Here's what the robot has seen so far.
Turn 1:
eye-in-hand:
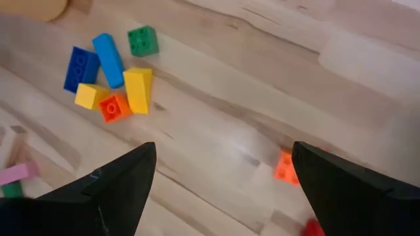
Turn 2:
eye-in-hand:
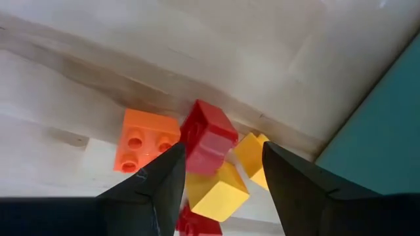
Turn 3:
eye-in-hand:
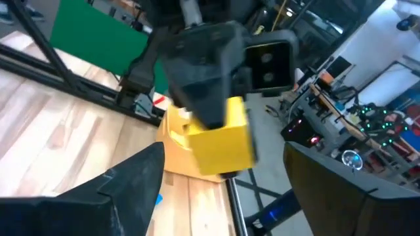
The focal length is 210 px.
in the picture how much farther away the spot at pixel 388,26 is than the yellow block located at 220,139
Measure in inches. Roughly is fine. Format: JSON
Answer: {"answer_in": 164}
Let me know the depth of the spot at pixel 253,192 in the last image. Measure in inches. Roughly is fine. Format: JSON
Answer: {"answer_in": 84}
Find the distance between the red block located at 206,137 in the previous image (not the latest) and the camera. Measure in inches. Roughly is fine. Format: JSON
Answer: {"answer_in": 4}
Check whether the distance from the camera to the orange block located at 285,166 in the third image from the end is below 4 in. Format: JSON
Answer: {"answer": false}
